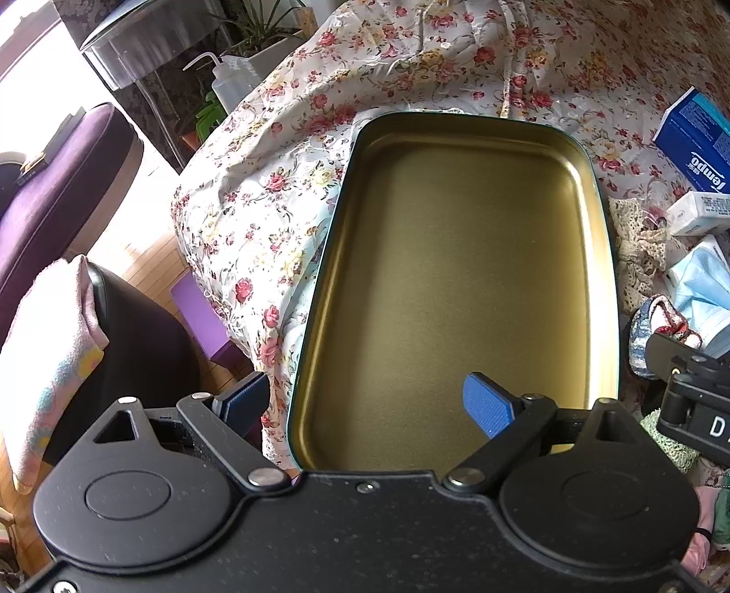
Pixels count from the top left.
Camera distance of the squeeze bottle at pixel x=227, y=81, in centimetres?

45.8 centimetres

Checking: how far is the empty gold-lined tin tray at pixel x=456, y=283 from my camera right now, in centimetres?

23.5 centimetres

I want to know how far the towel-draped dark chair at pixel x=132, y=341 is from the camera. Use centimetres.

42.0 centimetres

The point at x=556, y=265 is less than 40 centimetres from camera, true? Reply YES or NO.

YES

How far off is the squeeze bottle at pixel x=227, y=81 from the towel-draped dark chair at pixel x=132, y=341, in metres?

0.451 metres

